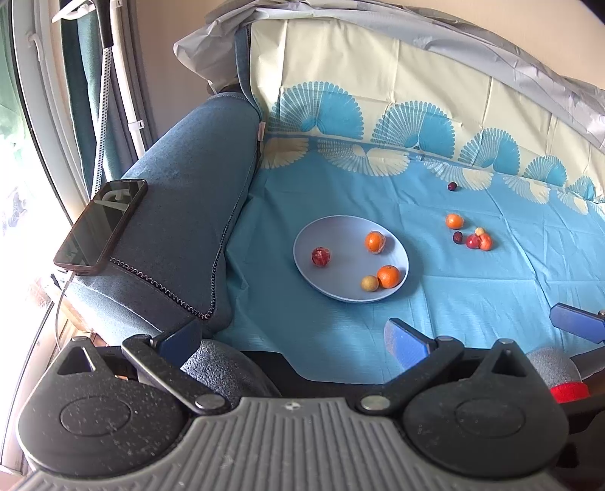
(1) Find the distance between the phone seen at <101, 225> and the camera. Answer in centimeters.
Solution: about 27.8 cm
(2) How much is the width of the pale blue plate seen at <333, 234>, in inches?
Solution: about 7.8 in
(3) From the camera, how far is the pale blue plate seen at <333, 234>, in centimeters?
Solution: about 51.6 cm
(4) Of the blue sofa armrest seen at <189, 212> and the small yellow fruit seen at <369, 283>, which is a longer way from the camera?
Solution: the small yellow fruit
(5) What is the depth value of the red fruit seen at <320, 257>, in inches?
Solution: about 17.9 in
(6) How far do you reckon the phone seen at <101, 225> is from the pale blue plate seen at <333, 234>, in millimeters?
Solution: about 384 mm
